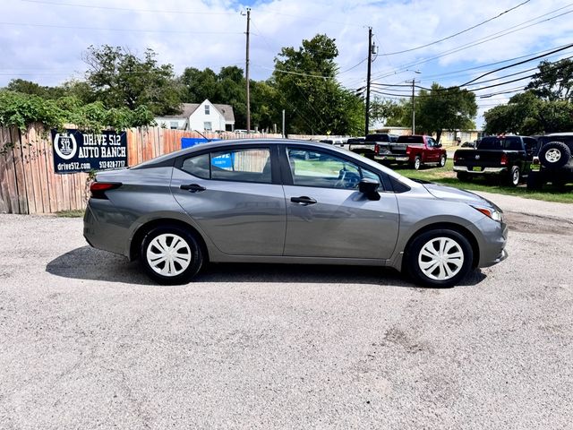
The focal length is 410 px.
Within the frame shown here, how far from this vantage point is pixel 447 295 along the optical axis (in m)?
4.32

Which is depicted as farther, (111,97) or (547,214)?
(111,97)

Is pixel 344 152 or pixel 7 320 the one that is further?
pixel 344 152

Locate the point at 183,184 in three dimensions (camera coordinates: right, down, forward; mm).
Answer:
(-1104, -320, 4387)

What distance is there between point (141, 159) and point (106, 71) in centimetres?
4524

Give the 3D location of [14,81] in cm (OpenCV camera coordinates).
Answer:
(-5058, -2475, 7650)

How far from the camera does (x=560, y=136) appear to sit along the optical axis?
1328cm

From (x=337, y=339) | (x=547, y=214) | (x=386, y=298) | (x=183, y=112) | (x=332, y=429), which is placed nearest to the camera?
(x=332, y=429)

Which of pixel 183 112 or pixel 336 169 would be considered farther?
pixel 183 112

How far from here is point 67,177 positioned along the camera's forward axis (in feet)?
27.9

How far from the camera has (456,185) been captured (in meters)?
14.7

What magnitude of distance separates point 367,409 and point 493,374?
3.38 feet

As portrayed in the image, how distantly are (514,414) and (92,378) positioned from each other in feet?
8.78

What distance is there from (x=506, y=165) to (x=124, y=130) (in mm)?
12491

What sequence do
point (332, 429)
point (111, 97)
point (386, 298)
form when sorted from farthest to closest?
point (111, 97) → point (386, 298) → point (332, 429)

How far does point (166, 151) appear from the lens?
11.2 meters

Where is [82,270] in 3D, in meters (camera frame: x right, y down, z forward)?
(-2.44, 0.67, 4.93)

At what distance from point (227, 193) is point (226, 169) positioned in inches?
11.7

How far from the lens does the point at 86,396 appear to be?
2.55 metres

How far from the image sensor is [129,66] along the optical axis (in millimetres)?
49250

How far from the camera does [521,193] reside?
13.0 metres

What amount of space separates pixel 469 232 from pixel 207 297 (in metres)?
2.85

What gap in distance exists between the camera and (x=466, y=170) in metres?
15.5
